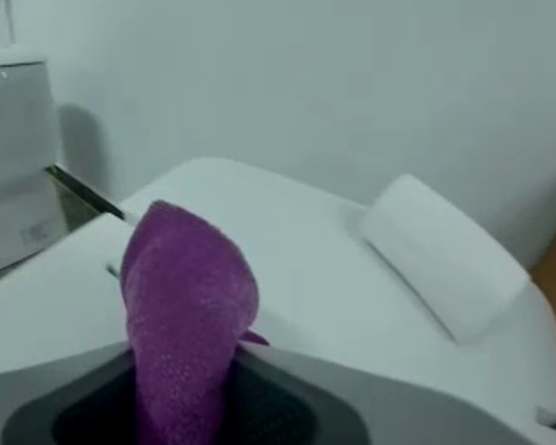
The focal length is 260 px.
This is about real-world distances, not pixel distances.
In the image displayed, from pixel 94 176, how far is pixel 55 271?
33.15 inches

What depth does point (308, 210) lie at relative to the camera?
247 mm

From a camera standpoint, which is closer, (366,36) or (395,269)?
(395,269)

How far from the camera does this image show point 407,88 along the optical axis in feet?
1.099

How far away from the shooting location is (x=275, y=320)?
15.4 cm

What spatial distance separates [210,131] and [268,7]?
0.248m

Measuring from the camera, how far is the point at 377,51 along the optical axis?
32.8 centimetres

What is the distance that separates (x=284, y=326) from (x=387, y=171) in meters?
0.318

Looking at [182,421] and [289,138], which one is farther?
[289,138]

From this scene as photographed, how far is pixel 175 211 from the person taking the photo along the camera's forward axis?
0.334 feet

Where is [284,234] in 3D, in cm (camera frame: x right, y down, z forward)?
(0.5, 1.0, 21.5)

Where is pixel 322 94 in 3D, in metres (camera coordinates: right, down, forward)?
(0.074, -0.187, 0.385)

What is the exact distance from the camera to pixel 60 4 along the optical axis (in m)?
0.493

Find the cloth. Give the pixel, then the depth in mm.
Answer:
(187,328), 82 mm

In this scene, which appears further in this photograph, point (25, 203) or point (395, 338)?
point (25, 203)

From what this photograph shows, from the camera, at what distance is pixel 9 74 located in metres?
0.352

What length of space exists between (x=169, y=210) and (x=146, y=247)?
18 mm

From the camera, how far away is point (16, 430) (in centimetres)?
2.7
